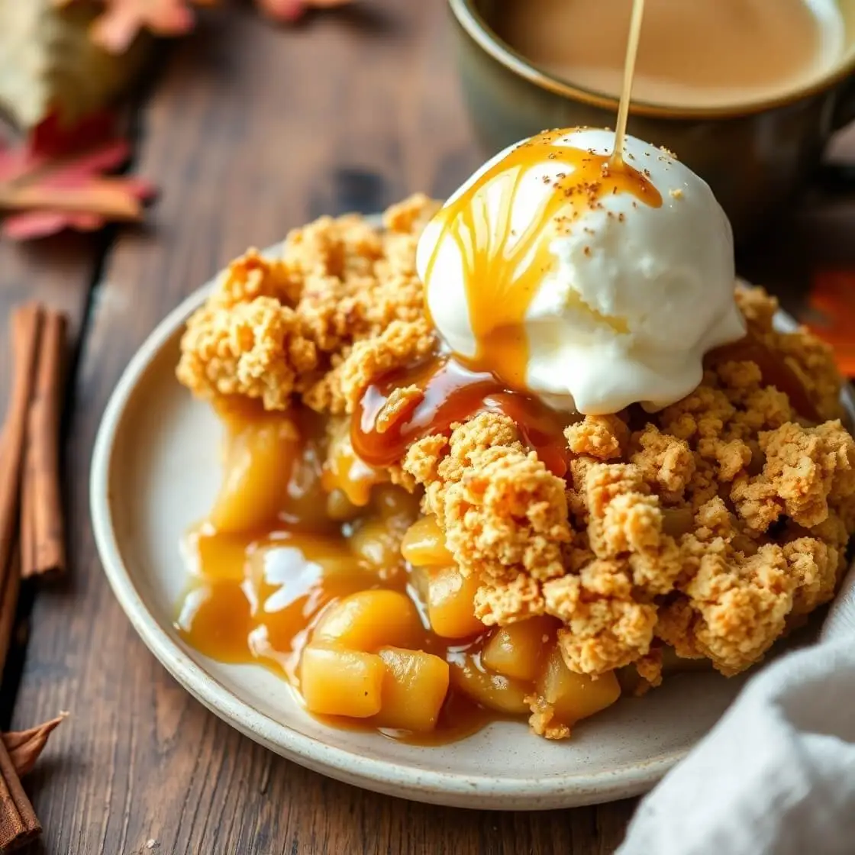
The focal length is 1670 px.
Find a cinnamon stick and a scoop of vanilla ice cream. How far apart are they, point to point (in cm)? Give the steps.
Cinnamon stick: pixel (44, 459), depth ≈ 38.2 cm
Scoop of vanilla ice cream: pixel (604, 282), depth ≈ 31.3 cm
Gap across the image ≈ 12.6 cm
Depth gap = 38.2 − 31.3 = 6.9 cm
Distance = √(gap across the image² + depth gap²) = √(12.6² + 6.9²) = 14.4 cm
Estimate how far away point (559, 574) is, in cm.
30.4
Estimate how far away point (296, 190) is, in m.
0.457
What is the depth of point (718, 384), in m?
0.337
